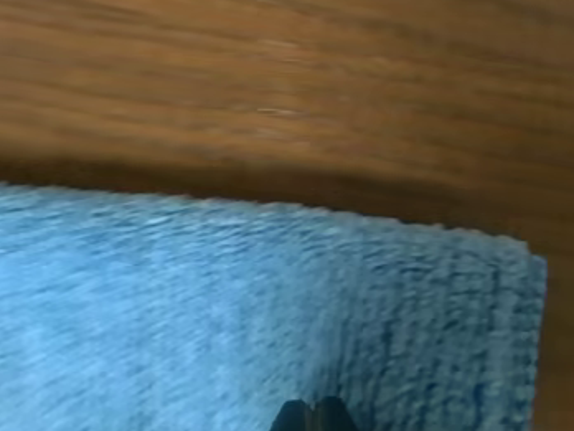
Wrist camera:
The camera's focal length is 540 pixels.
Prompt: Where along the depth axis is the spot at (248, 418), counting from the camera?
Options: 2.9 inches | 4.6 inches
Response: 4.6 inches

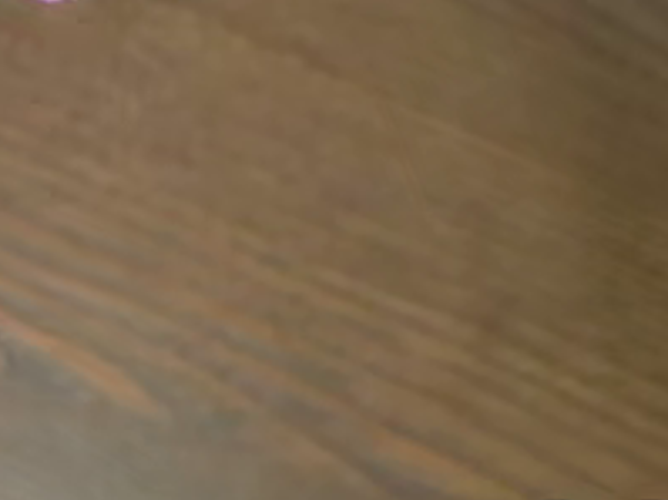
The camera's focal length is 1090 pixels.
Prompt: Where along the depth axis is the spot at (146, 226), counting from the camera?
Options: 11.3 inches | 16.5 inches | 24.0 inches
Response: 16.5 inches

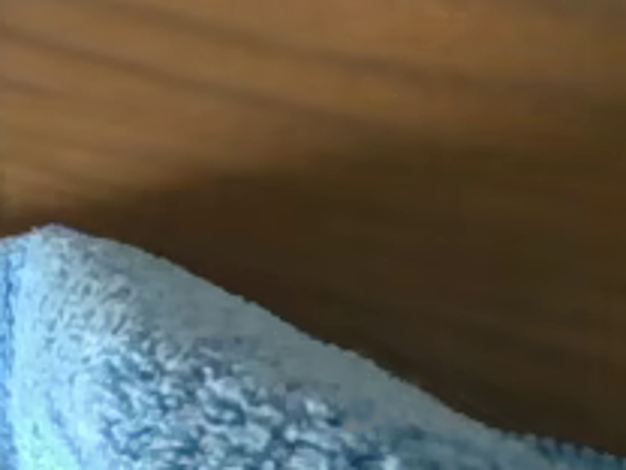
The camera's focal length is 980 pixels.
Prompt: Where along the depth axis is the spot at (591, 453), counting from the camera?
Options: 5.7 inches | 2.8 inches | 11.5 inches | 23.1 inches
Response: 5.7 inches

